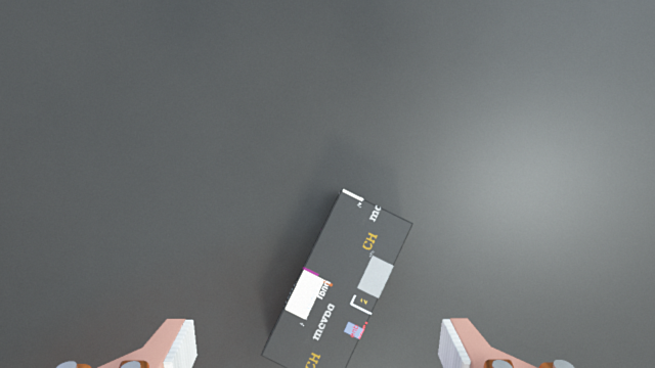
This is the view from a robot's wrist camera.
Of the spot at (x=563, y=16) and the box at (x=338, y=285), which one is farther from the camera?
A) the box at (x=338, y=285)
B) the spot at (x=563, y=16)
B)
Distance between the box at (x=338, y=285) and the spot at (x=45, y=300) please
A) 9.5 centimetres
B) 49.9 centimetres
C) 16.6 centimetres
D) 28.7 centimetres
C)
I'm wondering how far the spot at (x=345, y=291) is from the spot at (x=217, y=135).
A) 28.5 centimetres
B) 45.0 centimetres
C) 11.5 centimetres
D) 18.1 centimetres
C)
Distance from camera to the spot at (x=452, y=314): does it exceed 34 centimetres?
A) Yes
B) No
B)
